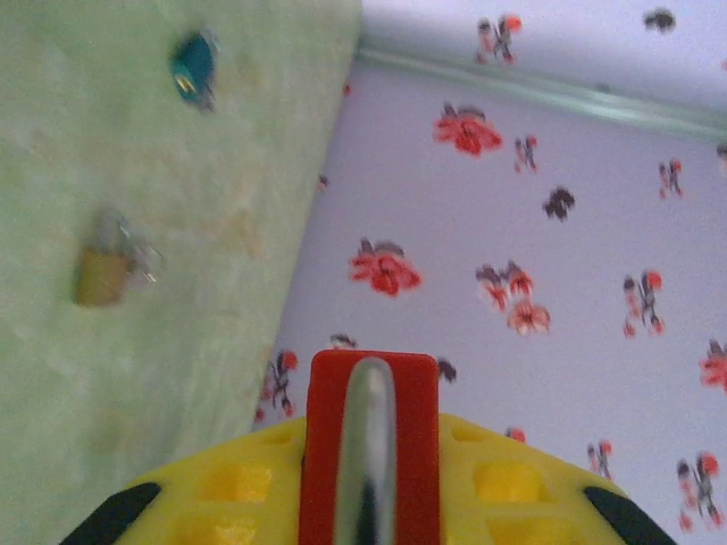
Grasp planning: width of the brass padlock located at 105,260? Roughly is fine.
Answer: 0.02m
